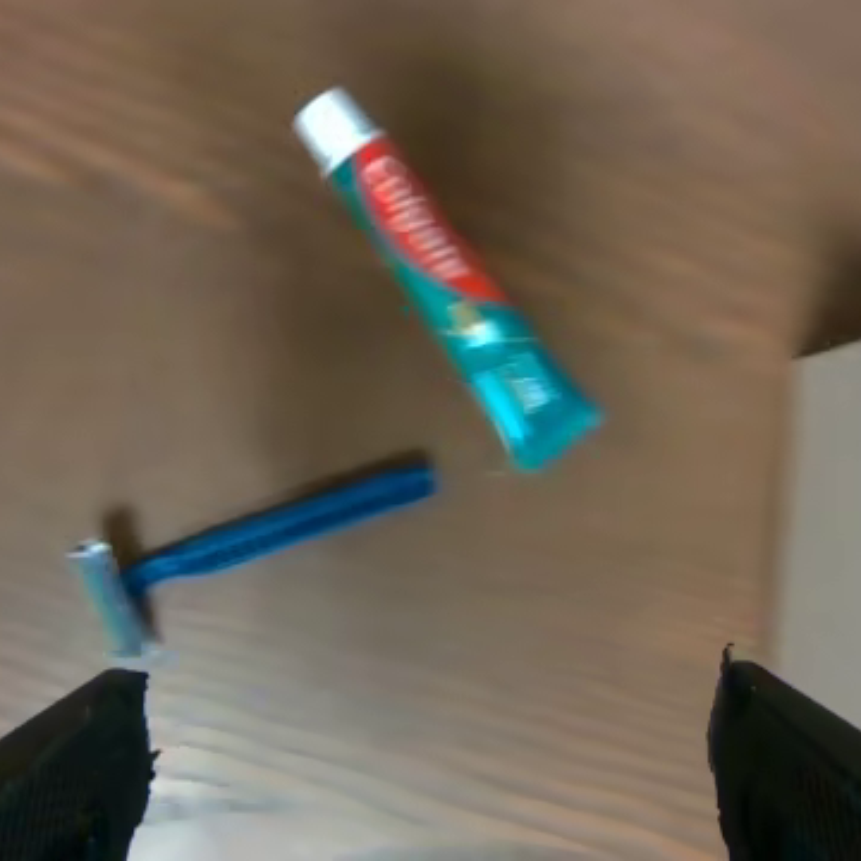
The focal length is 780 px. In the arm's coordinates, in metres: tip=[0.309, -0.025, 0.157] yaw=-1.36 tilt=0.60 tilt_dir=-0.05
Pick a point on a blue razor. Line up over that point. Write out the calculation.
Blue razor: pixel (252, 539)
Going straight down, the gripper lands at: (321, 593)
Offset right in the picture ≈ -0.023 m
Offset up in the picture ≈ 0.017 m
Picture right, in the arm's axes = (cos(yaw), sin(yaw)) = (cos(-1.36), sin(-1.36)) = (0.209, -0.978)
Picture up, in the arm's axes = (-sin(yaw), cos(yaw)) = (0.978, 0.209)
Move = offset right × picture right + offset up × picture up = -0.023 × (0.209, -0.978) + 0.017 × (0.978, 0.209) = (0.012, 0.026) m
Target = tip + move = (0.309, -0.025) + (0.012, 0.026) = (0.321, 0.001) m
Distance to move = √(0.012² + 0.026²) = 0.029 m
Lined up to begin with (within 0.02 m)? 0.029 ≥ 0.02, so no
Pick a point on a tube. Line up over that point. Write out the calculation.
Tube: pixel (446, 273)
Going straight down, the gripper lands at: (321, 593)
Offset right in the picture ≈ 0.038 m
Offset up in the picture ≈ 0.106 m
Picture right, in the arm's axes = (cos(yaw), sin(yaw)) = (cos(-1.36), sin(-1.36)) = (0.209, -0.978)
Picture up, in the arm's axes = (-sin(yaw), cos(yaw)) = (0.978, 0.209)
Move = offset right × picture right + offset up × picture up = 0.038 × (0.209, -0.978) + 0.106 × (0.978, 0.209) = (0.112, -0.015) m
Target = tip + move = (0.309, -0.025) + (0.112, -0.015) = (0.421, -0.040) m
Distance to move = √(0.112² + (-0.015)²) = 0.113 m
Lined up to begin with (within 0.02 m)? 0.113 ≥ 0.02, so no
